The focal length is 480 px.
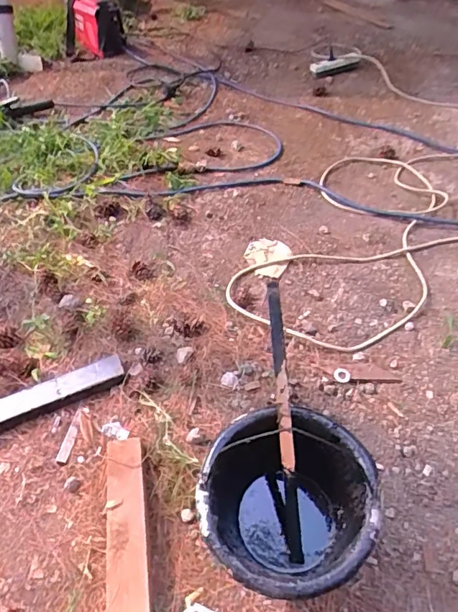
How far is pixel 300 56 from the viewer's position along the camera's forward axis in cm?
222.0

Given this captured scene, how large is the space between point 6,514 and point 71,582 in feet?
0.575

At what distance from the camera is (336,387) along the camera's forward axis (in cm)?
95.5

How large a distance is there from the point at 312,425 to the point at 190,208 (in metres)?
0.814

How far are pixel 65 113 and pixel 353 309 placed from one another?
1.225 m

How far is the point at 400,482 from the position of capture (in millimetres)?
835

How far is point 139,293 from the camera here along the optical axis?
1145 mm

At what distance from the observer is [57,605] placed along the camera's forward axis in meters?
0.738

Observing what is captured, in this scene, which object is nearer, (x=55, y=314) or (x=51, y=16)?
(x=55, y=314)

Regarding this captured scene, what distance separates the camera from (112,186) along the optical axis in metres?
1.427

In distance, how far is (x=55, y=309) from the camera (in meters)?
1.119

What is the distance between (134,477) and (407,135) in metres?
1.434

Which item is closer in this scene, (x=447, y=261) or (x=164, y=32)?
(x=447, y=261)

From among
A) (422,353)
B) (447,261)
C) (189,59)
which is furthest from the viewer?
(189,59)

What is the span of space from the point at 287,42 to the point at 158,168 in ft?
4.730

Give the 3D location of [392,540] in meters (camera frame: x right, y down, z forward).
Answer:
(0.265, 0.380, 0.774)

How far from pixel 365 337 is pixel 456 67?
167.5cm

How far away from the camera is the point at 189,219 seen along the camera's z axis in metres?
1.328

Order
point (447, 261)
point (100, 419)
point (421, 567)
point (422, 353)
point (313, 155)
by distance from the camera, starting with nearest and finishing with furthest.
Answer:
point (421, 567), point (100, 419), point (422, 353), point (447, 261), point (313, 155)

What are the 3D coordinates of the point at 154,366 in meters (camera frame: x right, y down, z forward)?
(-0.153, 0.124, 0.997)

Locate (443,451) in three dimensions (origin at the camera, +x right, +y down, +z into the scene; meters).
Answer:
(0.393, 0.267, 0.874)

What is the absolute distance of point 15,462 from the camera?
895mm

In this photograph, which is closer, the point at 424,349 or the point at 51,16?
the point at 424,349
